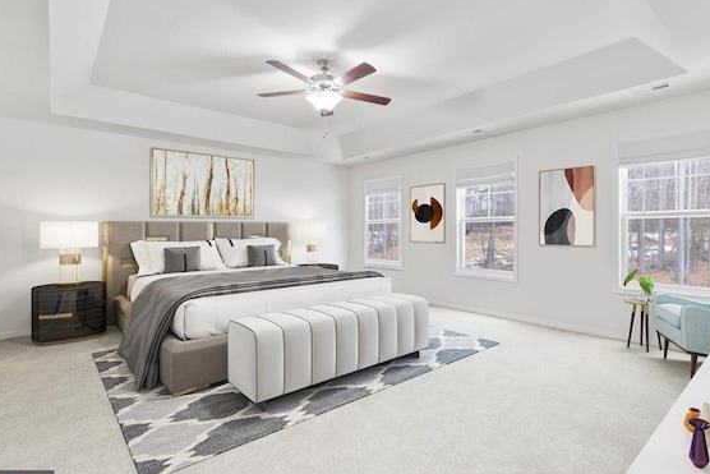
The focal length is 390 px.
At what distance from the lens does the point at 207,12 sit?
2692 millimetres

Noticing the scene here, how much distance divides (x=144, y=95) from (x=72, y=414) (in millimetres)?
3415

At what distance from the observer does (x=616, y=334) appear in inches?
155

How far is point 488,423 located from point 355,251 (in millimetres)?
5107

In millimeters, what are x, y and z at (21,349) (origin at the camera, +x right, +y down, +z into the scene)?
(-3220, 1082, 3958)

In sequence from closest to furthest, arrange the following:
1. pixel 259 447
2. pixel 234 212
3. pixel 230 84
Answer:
pixel 259 447, pixel 230 84, pixel 234 212

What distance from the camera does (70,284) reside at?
4334 mm

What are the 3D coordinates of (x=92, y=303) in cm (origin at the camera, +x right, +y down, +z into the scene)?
(-276, 70, 426)

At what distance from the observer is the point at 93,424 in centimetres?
240

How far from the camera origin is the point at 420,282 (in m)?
6.07

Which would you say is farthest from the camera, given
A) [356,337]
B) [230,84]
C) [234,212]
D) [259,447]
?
[234,212]

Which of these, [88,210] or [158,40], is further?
[88,210]

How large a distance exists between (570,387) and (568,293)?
181 centimetres

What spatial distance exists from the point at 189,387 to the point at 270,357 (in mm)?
744

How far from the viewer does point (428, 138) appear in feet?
16.8

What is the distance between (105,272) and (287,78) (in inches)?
126

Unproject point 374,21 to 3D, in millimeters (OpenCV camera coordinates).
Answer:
(148, -1562, 2759)

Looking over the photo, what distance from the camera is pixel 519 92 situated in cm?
397

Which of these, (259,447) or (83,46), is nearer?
(259,447)

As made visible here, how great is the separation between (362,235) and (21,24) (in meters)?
5.35

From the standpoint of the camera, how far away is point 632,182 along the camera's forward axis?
385cm

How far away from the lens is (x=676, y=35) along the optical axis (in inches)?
92.3

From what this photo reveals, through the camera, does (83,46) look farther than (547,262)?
No
